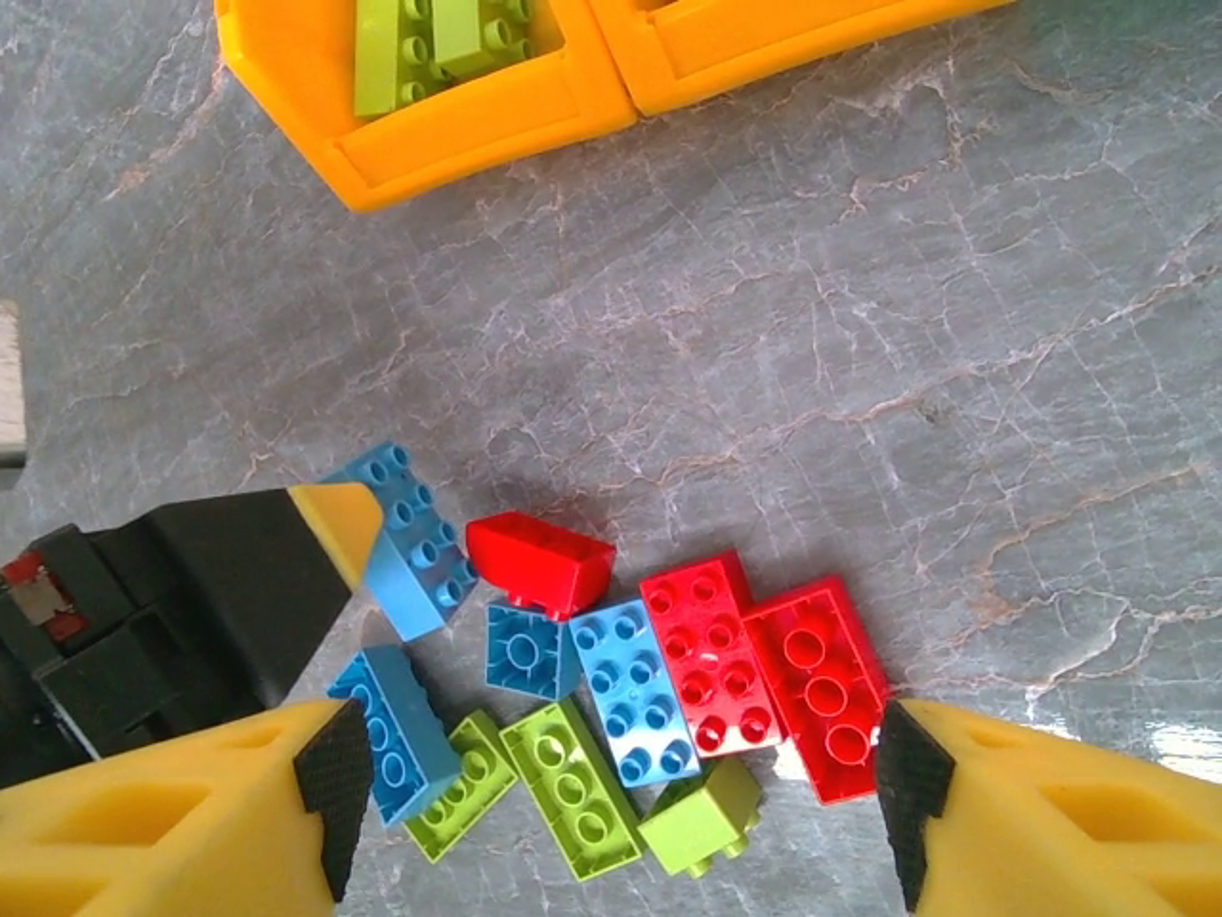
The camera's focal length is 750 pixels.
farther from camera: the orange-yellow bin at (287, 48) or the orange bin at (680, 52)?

The orange-yellow bin.

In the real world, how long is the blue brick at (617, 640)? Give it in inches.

2.5 inches.

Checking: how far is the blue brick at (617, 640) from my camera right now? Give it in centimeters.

26.3 centimeters.

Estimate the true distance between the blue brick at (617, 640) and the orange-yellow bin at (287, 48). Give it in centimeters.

23.3 centimeters.

